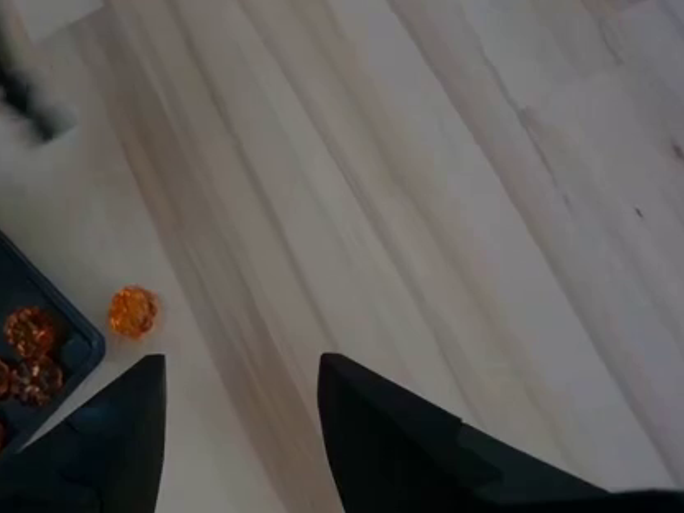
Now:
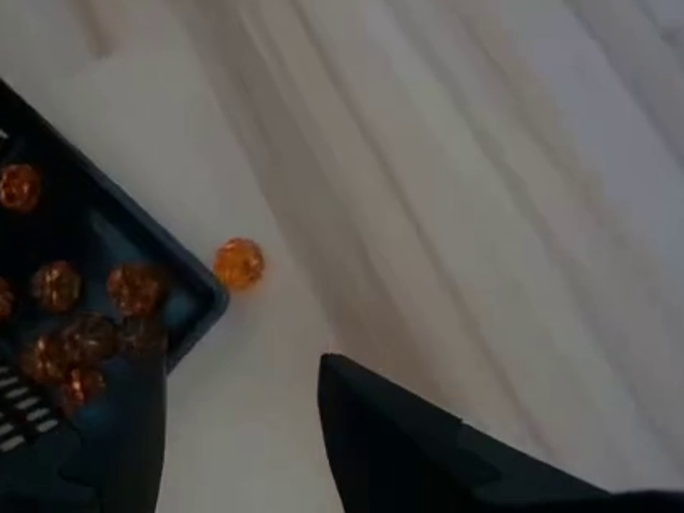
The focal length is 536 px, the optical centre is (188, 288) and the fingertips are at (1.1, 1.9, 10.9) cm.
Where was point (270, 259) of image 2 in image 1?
[162, 308]
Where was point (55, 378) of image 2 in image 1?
out of view
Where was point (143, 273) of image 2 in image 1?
[40, 317]
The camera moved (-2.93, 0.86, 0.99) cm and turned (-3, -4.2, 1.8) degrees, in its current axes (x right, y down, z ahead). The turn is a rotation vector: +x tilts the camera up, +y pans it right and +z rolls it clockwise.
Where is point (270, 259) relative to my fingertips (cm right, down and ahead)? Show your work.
Same point in image 1: (162, 308)
Lens distortion: small
Without the rotation = (162, 308) rotated by (3, 4.2, -1.8) degrees = (202, 280)
Shift in x = 202 − 270 = -68 px
Pixels from centre = 202 − 188 = 14 px
Depth = (focal length × move right − pixels from centre × move ahead) / shift = (536 × (-2.93) − 14 × 0.99) / (-68) = (-1570.48 − 13.86) / (-68) = -1584.34 / (-68) = 23.3 cm
Right of the camera = (x − centre x) × depth / focal length = (270 − 188) × 23.3 / 536 = 3.6 cm
Down from the camera = (y − centre y) × depth / focal length = (259 − 288) × 23.3 / 536 = -1.3 cm
From the fingertips = (right, down, depth) − fingertips = (3.6, -1.3, 23.3) − (1.1, 1.9, 10.9) = (2.5, -3.2, 12.4) cm
Between the fingers? no
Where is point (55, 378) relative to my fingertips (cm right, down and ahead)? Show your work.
Same point in image 1: out of view, so can't triangulate
Estimated depth ≈ 24.5 cm
Right of the camera = (x − centre x) × depth / focal length = (55 − 188) × 24.5 / 536 = -6.1 cm
Down from the camera = (y − centre y) × depth / focal length = (378 − 288) × 24.5 / 536 = 4.1 cm
From the fingertips = (right, down, depth) − fingertips = (-6.1, 4.1, 24.5) − (1.1, 1.9, 10.9) = (-7.2, 2.2, 13.6) cm
Between the fingers? no
